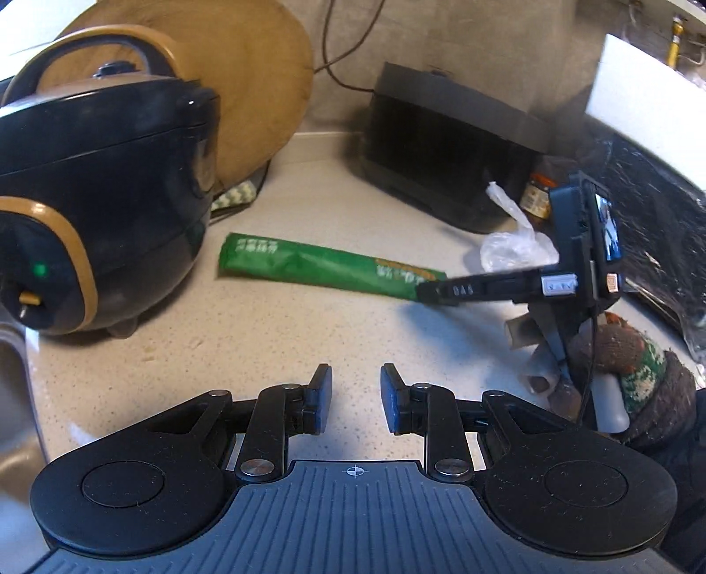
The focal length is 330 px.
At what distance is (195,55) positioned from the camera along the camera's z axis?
28.3 centimetres

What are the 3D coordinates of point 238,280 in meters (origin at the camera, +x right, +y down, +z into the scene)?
(-0.110, -0.012, 0.300)

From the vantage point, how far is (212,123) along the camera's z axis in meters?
0.188

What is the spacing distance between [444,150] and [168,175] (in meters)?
0.414

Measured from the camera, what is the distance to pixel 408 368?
26.2 cm

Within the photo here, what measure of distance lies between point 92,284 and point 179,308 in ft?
0.357

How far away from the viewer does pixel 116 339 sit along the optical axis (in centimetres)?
20.9

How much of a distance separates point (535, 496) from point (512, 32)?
0.849 m

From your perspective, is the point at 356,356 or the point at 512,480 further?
the point at 356,356

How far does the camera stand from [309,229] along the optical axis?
404mm

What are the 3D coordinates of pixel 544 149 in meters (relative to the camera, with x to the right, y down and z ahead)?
(0.326, -0.247, 0.461)

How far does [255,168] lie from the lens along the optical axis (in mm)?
391

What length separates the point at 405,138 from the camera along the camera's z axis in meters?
0.491

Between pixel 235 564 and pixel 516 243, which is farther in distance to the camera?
pixel 516 243

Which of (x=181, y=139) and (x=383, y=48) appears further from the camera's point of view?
(x=383, y=48)

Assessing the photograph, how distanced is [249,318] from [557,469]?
25.0cm

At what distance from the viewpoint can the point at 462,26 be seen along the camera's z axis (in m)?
0.572

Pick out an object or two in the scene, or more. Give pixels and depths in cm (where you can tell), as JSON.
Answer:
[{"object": "clear knotted plastic bag", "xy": [508, 247]}, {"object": "round wooden board", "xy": [247, 88], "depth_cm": 34.0}, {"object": "long green wrapper", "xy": [318, 265], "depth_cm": 31.0}, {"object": "dark appliance", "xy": [450, 141], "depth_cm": 44.7}, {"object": "jar", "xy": [536, 197], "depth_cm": 58.4}]
